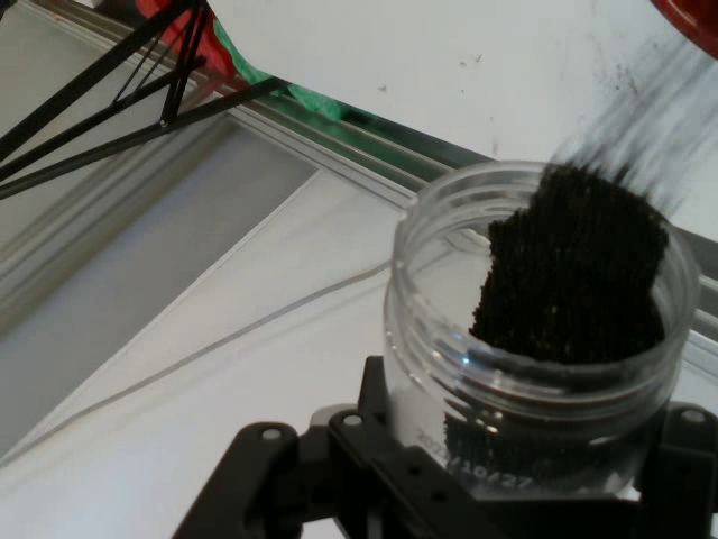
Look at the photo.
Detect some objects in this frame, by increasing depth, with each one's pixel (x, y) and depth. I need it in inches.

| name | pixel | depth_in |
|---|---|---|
| black metal tripod | [172, 119] | 32.7 |
| red cloth | [219, 60] | 43.2 |

